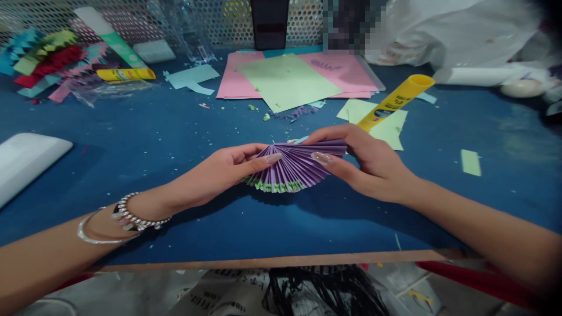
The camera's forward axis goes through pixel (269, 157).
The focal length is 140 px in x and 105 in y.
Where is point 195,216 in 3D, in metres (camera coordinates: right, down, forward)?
(-0.092, 0.098, 0.172)

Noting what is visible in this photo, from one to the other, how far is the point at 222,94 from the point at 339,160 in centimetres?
27.5

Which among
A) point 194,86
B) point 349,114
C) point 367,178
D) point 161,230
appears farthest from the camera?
point 194,86

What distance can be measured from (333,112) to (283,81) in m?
0.138

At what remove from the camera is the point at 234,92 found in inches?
10.83

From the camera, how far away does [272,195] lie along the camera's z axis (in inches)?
7.22

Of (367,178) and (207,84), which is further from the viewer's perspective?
(207,84)

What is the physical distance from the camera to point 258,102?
26.6cm

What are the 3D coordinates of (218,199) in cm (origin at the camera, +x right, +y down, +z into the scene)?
(-6.8, 7.3, 18.2)

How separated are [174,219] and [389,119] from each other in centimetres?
38.4

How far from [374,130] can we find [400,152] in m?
0.059

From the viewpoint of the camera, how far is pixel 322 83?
282 mm

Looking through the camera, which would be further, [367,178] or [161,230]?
[161,230]

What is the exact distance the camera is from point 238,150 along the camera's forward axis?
15.9 centimetres

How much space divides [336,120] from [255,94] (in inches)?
6.61

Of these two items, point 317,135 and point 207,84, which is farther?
point 207,84

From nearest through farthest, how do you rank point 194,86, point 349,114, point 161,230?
1. point 161,230
2. point 349,114
3. point 194,86

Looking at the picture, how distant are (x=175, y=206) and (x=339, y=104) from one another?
1.062 feet

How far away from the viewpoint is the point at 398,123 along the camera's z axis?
0.774 feet

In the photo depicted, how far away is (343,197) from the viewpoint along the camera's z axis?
0.594ft

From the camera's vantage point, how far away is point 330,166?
0.395 feet

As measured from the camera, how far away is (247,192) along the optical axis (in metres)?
0.185

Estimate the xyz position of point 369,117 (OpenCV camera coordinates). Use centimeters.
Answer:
(15.1, -7.9, 20.6)
